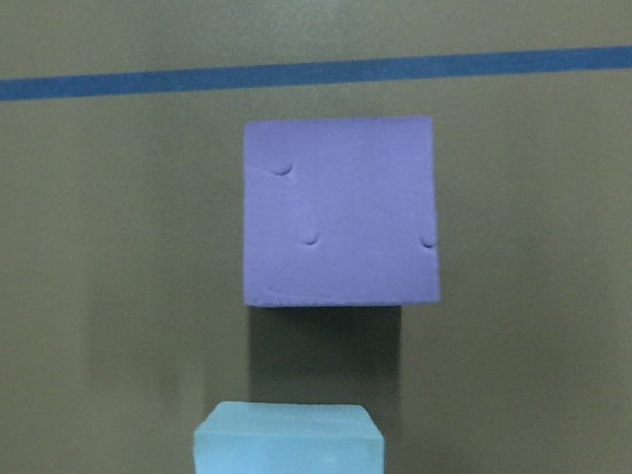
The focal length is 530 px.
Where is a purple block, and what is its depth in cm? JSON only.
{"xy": [341, 216], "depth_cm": 16.7}
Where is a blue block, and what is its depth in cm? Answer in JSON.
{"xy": [272, 462], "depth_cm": 16.0}
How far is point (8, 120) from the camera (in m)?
0.242
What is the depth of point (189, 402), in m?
0.222
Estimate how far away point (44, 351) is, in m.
0.228
